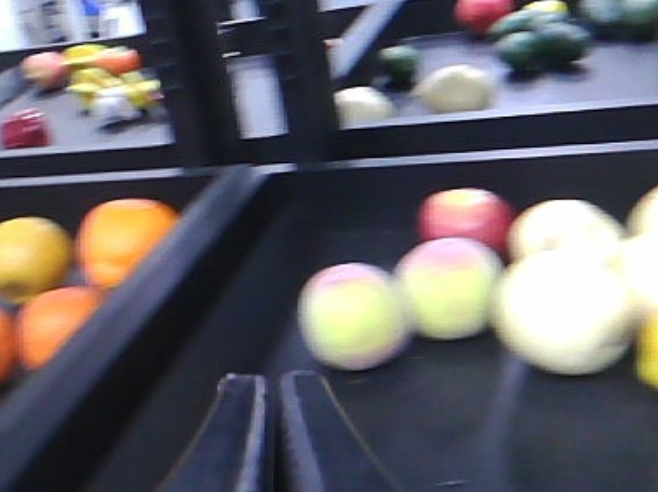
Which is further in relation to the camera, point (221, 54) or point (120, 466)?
point (221, 54)

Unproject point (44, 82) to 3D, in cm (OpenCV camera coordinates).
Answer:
(-57.0, -32.8, 169.0)

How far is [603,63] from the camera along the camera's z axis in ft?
4.106

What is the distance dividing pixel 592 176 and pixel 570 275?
234mm

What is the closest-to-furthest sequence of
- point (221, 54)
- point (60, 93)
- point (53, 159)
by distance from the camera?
1. point (221, 54)
2. point (53, 159)
3. point (60, 93)

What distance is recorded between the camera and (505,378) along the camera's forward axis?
614 millimetres

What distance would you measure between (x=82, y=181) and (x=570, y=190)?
51.0cm

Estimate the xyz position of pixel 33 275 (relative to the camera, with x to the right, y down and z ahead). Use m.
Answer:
(-0.277, 0.028, 0.793)

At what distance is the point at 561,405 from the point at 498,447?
5.8 centimetres

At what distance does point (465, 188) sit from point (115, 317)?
14.16 inches

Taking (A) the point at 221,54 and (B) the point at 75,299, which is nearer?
(B) the point at 75,299

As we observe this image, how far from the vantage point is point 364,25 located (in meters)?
1.431

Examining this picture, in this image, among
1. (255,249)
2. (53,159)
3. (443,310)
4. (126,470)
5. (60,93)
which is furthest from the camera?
(60,93)

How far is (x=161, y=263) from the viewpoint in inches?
27.88

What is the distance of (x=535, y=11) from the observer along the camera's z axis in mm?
1379

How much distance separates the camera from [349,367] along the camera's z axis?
63.5cm

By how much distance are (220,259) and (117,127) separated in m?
0.717

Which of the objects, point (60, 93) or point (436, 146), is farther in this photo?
point (60, 93)

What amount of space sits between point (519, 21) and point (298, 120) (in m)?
0.632

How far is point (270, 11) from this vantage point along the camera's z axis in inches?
32.31

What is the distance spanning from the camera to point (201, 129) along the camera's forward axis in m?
0.911

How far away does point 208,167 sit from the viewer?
3.036 ft

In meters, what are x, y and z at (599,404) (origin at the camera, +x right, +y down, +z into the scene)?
(0.172, 0.102, 0.573)
